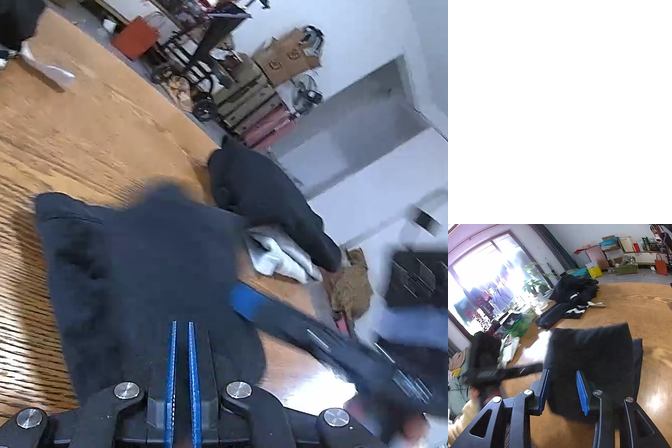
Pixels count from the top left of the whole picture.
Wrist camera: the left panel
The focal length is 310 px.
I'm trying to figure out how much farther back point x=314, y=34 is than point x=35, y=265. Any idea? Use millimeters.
2245
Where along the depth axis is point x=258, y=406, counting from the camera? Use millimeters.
70
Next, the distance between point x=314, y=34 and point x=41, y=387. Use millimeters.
3082
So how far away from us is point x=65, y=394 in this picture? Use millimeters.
142
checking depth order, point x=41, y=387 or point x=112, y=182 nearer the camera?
point x=41, y=387
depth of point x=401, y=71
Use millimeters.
2968
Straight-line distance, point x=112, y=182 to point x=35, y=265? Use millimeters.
139
